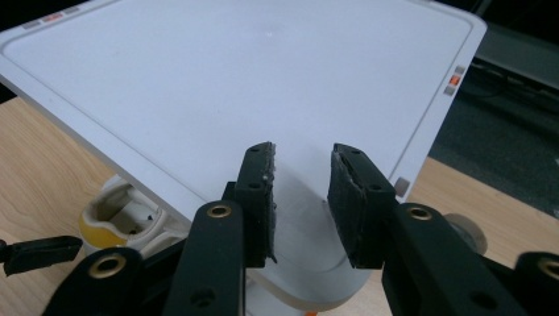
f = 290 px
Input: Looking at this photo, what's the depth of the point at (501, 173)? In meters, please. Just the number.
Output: 1.16
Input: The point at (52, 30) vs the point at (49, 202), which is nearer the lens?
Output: point at (52, 30)
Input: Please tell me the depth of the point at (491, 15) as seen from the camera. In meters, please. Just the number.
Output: 1.25
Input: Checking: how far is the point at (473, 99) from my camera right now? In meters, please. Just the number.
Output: 1.44
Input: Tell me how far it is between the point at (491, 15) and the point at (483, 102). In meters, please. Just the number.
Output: 0.41
